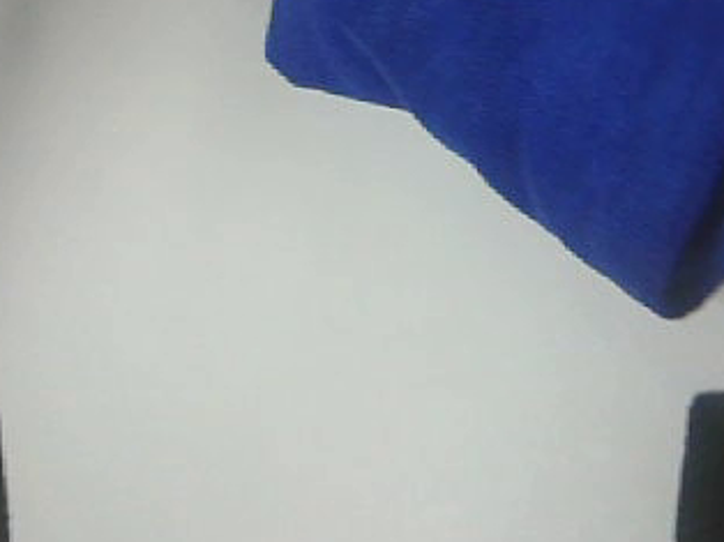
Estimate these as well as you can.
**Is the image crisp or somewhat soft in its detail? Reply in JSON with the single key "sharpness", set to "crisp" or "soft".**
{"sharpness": "soft"}

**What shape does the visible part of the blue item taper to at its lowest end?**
It narrows to a rounded corner.

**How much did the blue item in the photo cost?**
The photo can't tell us what the blue item cost.

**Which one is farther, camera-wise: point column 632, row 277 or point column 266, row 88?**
point column 266, row 88

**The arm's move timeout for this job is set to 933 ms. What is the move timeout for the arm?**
933 ms

